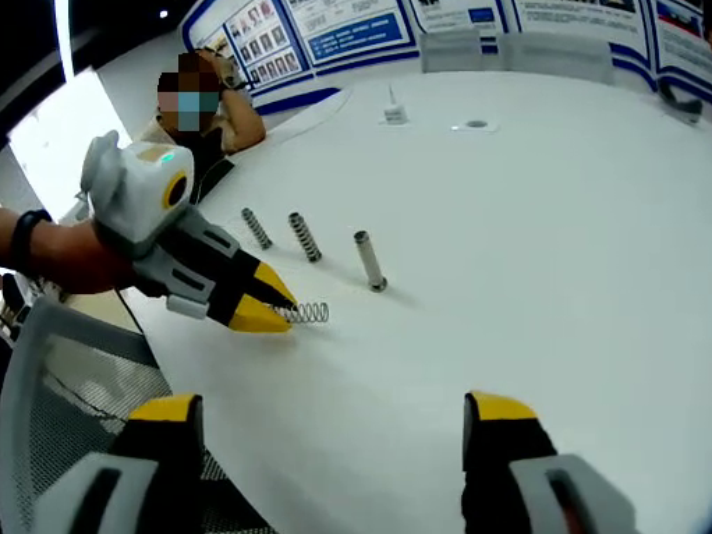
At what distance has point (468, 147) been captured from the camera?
40.0 centimetres

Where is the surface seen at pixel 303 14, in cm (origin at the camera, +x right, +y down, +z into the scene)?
(-45.0, -240.1, 199.1)

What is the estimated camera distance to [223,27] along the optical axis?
250.0 cm

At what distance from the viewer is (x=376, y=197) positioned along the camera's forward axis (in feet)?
1.208

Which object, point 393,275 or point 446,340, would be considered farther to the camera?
point 393,275

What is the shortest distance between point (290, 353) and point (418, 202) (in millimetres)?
219

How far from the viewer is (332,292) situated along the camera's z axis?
272 millimetres

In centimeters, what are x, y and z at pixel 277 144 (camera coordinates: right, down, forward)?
(-20.4, -32.7, 71.3)

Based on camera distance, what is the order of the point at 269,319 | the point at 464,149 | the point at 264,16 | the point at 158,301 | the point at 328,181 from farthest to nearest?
1. the point at 264,16
2. the point at 328,181
3. the point at 464,149
4. the point at 158,301
5. the point at 269,319

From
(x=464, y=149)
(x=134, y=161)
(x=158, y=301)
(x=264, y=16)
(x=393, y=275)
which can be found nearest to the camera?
(x=134, y=161)

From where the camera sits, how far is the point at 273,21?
7.171 ft

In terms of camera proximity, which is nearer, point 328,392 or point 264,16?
point 328,392

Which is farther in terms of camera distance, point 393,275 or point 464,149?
point 464,149

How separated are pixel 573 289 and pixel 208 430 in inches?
12.66

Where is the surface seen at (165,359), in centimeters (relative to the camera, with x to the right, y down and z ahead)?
(-21.3, 10.6, 26.9)

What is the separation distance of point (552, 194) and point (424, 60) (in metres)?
1.911

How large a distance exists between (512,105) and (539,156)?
266mm

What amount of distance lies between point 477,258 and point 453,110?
44.8cm

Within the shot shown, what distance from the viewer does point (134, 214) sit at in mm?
139

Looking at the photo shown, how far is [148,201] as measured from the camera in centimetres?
14.2

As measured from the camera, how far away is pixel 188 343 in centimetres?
27.5

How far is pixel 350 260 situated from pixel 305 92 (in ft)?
10.502

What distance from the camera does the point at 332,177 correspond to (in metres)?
0.448
